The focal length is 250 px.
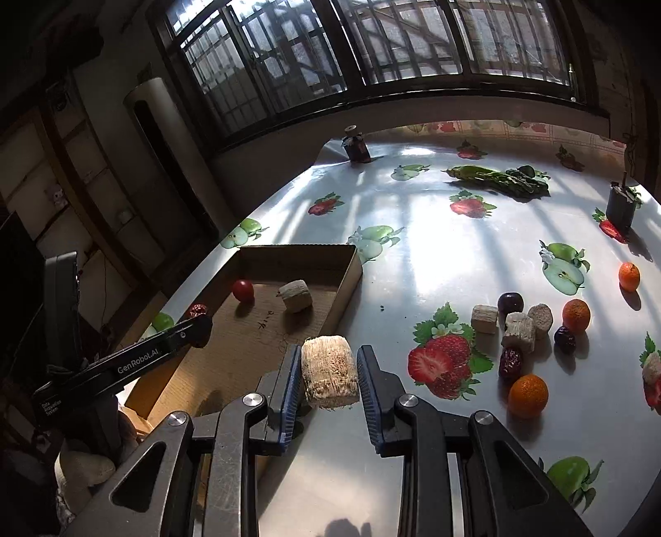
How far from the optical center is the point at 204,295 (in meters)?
0.337

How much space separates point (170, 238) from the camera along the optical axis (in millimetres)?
1751

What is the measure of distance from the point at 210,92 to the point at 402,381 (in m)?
2.302

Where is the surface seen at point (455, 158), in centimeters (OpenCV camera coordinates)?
(29.1, -28.5, 46.6)

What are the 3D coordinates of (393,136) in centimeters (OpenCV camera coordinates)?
(18.3, -41.3, 59.7)

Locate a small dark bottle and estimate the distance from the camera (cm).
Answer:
(356, 145), 58.8 cm

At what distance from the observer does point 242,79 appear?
4.287ft

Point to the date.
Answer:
(198,311)

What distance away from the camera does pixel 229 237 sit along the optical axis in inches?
18.30

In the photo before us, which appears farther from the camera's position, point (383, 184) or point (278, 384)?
point (383, 184)

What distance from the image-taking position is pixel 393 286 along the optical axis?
0.274m

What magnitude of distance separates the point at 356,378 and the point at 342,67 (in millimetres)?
1572

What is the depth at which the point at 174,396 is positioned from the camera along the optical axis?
254mm

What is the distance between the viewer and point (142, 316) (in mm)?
1397

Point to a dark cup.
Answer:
(620, 207)

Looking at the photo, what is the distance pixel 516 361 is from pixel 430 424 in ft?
0.468

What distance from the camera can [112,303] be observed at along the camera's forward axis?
1506 millimetres

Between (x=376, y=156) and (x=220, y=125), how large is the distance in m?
1.838

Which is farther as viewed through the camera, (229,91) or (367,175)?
(229,91)

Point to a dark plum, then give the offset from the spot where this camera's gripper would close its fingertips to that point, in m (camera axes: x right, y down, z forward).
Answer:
[510,304], offset (0.163, -0.020, 0.054)

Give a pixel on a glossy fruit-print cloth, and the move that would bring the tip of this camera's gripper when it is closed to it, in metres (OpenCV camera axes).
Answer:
[433,248], offset (0.132, -0.082, 0.163)

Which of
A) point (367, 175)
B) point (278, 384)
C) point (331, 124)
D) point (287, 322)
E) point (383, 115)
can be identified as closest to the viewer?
point (278, 384)
